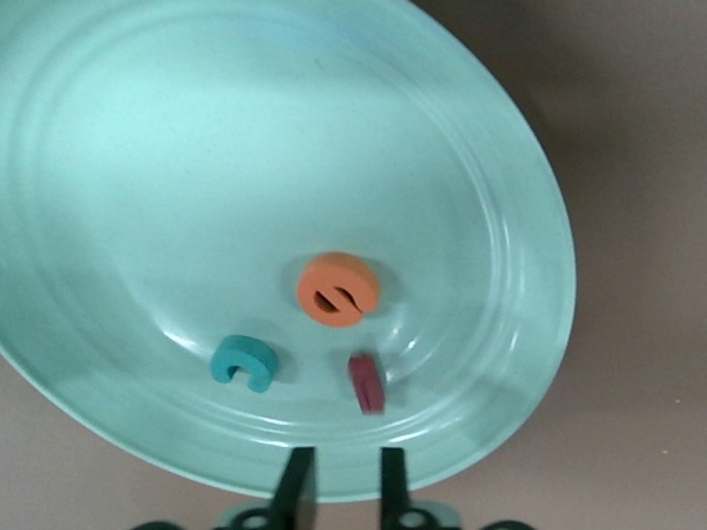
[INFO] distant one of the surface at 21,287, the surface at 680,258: the surface at 21,287
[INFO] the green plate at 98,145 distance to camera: 7 in
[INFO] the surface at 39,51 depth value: 6 in
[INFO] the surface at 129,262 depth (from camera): 7 in
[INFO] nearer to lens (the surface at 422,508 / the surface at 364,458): the surface at 422,508
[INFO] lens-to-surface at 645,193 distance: 6 in
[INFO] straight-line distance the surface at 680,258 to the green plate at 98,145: 7 in
